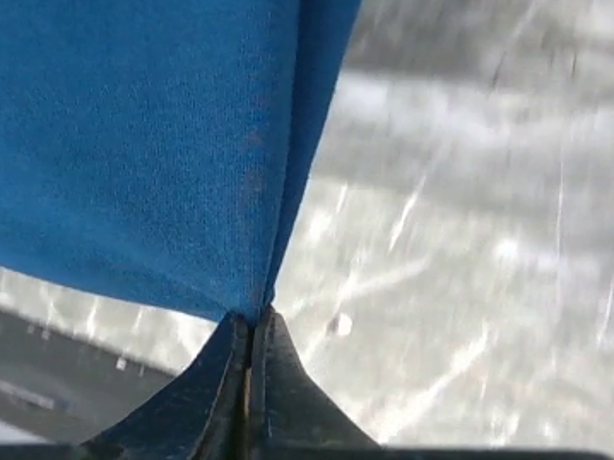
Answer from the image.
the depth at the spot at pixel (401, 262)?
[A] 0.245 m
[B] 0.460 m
[A]
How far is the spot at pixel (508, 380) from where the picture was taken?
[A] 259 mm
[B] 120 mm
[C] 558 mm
[A]
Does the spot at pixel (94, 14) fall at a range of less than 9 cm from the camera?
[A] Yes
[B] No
[B]
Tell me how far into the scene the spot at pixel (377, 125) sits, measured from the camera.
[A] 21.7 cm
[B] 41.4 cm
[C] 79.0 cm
[A]
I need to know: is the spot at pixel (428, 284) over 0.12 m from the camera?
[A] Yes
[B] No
[A]
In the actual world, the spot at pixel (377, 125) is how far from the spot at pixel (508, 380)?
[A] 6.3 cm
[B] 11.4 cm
[B]
